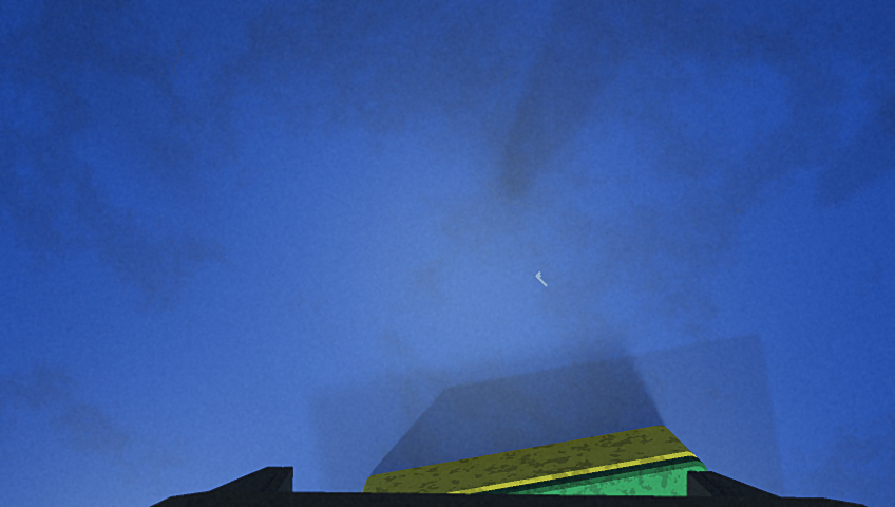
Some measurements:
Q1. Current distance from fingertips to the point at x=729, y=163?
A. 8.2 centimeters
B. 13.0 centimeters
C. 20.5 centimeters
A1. B. 13.0 centimeters

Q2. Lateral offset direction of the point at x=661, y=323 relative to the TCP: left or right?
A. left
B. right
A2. B. right

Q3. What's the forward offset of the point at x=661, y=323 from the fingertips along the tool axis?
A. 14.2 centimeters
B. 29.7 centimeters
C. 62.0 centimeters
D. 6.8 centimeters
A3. D. 6.8 centimeters

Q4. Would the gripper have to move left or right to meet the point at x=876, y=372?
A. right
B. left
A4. A. right

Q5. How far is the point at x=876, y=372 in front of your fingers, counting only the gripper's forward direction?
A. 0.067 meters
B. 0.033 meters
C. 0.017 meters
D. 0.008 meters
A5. A. 0.067 meters

